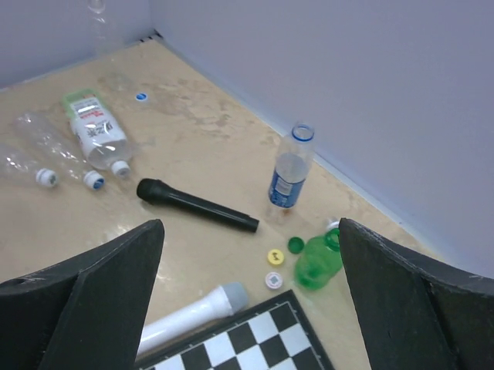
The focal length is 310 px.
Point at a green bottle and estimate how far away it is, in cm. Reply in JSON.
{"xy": [319, 262], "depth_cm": 43.1}
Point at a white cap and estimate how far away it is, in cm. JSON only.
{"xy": [93, 180], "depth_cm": 55.8}
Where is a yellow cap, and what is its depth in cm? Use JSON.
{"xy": [275, 256], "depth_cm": 53.9}
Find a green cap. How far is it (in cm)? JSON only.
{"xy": [296, 243], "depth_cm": 56.3}
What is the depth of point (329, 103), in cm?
62.2
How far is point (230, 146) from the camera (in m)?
0.690
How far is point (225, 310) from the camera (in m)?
0.448
